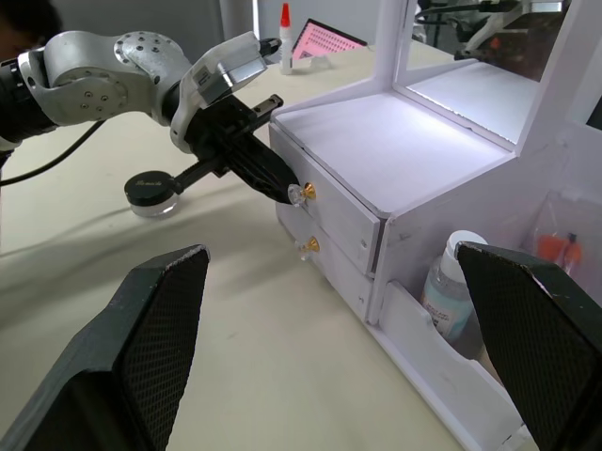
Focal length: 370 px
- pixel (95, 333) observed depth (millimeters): 60
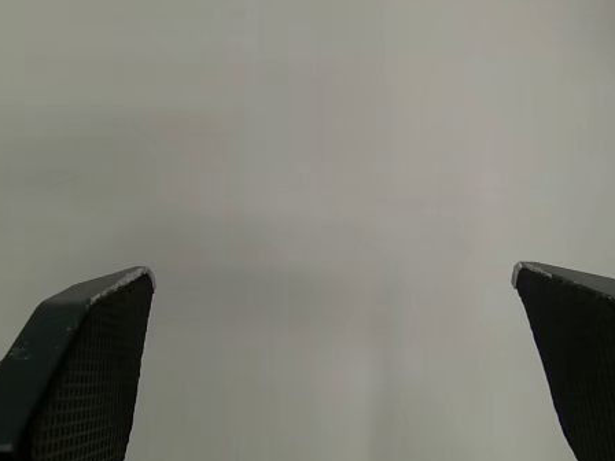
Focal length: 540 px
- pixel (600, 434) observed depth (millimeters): 76
